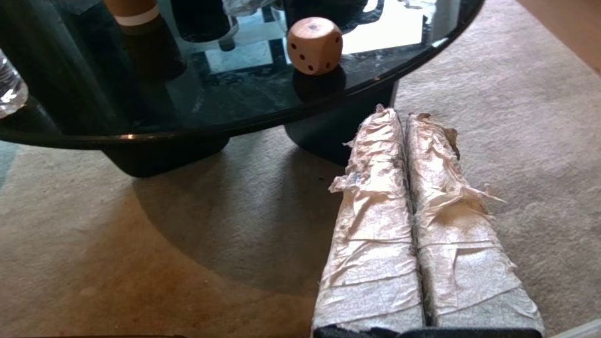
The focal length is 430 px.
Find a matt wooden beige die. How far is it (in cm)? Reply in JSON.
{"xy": [315, 37], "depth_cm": 47.0}
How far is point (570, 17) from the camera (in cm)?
144.3
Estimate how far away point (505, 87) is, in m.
1.192
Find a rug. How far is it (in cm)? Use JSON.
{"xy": [183, 252], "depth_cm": 85.6}
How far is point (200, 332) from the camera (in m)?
0.746
